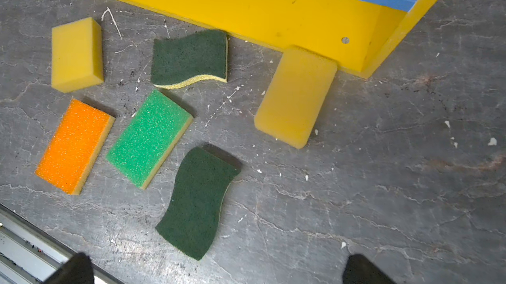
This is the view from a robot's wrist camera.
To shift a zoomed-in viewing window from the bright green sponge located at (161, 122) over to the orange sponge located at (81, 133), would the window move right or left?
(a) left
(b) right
a
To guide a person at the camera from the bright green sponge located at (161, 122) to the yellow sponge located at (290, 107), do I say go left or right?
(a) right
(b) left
a
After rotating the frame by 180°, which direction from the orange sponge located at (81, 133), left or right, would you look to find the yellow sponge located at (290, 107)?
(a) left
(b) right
a
